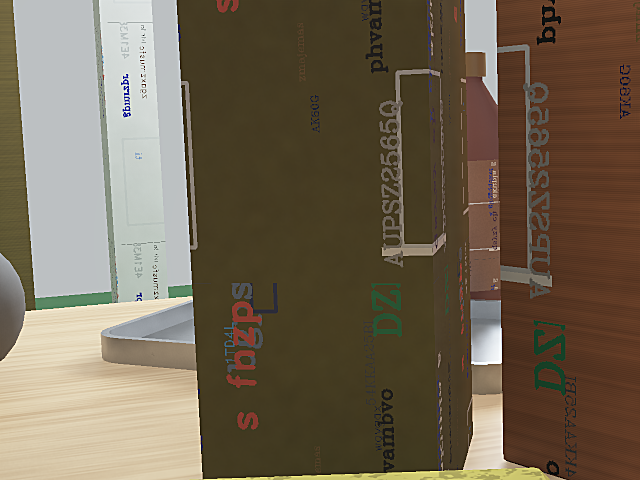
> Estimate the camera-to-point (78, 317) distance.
About 23.1 inches from the camera.
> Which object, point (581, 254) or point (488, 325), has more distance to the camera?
My answer is point (488, 325).
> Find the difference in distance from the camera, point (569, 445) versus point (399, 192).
That's about 2.1 inches.
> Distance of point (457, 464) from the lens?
It's 11.6 inches away.
